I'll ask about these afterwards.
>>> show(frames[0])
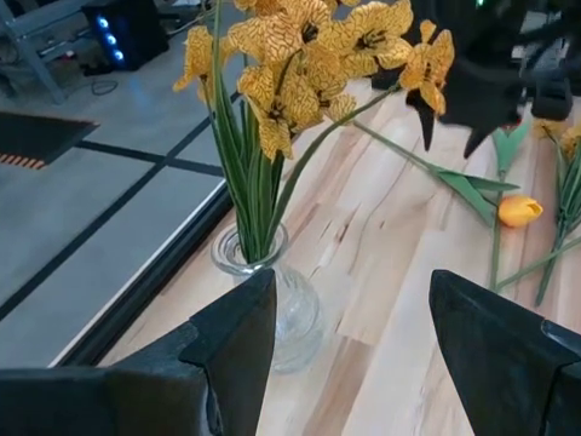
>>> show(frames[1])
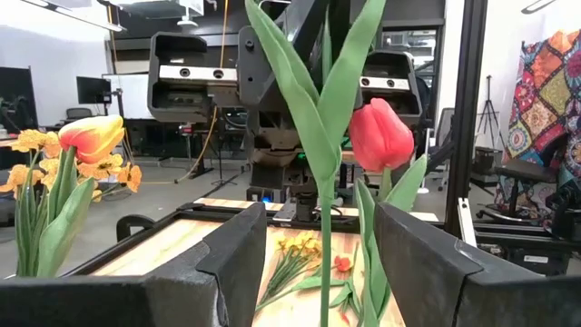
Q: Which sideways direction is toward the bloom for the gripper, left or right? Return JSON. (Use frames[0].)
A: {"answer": "right"}
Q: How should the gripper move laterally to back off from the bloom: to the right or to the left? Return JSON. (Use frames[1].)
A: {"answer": "right"}
